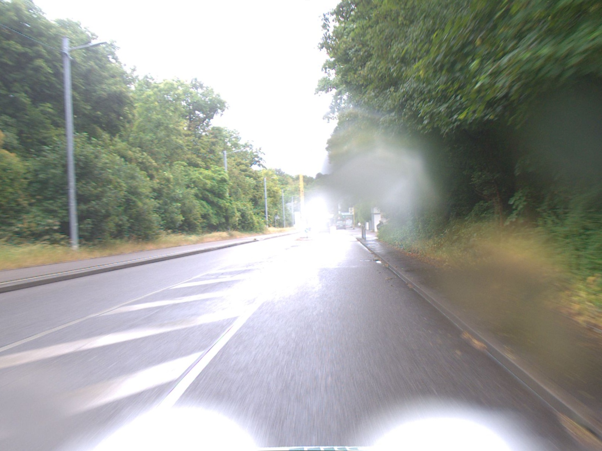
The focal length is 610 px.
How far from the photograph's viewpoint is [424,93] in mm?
15269

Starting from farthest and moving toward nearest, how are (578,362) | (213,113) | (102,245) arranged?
1. (213,113)
2. (102,245)
3. (578,362)

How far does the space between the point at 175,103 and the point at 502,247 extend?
34.9 meters

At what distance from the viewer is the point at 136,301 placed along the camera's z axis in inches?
469

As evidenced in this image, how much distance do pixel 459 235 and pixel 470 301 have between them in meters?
12.2

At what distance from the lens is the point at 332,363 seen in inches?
267

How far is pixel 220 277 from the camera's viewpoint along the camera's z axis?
56.5ft

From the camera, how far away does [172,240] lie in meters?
39.0

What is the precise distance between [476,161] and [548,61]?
12631 millimetres

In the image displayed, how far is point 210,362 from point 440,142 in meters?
14.7

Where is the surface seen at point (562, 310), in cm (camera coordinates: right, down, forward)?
(390, 121, 904)

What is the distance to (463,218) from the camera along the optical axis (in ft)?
80.9

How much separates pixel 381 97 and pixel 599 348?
1548cm

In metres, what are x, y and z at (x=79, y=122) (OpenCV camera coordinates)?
(-11.66, -5.15, 32.03)

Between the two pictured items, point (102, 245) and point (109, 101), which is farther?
point (109, 101)

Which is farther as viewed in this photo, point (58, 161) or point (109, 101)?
point (109, 101)

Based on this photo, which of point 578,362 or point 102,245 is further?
point 102,245

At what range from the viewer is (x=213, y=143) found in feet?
258

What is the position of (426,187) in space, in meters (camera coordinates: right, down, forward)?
(5.93, -1.71, 28.79)

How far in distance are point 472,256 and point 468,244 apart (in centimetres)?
203

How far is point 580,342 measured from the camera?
7.06 metres

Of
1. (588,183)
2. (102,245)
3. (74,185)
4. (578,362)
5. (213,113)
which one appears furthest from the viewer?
(213,113)

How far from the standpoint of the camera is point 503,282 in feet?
40.4
